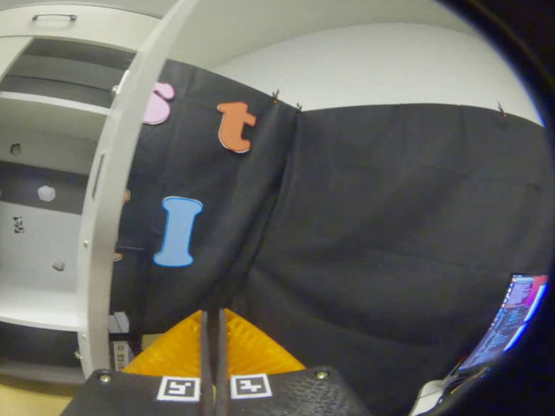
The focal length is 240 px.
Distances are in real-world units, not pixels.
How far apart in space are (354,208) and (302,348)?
67.0 centimetres

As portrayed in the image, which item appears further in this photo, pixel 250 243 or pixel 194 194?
pixel 250 243

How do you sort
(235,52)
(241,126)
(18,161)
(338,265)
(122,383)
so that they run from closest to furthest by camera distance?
1. (122,383)
2. (18,161)
3. (338,265)
4. (241,126)
5. (235,52)

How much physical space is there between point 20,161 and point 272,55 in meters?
2.121

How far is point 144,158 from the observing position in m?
0.779

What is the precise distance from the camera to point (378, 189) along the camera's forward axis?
866 millimetres

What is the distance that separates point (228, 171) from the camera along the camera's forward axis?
3.442ft

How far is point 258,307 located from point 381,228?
2.274 feet

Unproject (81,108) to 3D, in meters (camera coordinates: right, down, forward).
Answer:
(-0.310, -0.203, 0.260)

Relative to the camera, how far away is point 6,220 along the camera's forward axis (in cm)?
28.0

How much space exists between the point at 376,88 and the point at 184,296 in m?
1.573

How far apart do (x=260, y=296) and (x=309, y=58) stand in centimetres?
182.7

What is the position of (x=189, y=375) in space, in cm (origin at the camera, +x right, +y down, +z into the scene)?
(-2.8, 7.6, 6.7)

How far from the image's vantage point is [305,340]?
82.9 cm

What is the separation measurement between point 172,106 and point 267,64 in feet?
4.303

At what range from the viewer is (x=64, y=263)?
16.41 inches

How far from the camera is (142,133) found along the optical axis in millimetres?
770

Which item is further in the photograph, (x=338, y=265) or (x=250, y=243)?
(x=250, y=243)

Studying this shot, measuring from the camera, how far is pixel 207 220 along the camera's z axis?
100.0 cm

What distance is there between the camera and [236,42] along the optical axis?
172.9 centimetres

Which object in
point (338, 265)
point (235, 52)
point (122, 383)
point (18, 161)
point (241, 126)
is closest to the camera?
point (122, 383)

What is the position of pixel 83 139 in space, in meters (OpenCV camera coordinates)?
(-0.481, -0.214, 0.429)

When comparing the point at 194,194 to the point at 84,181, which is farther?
the point at 194,194
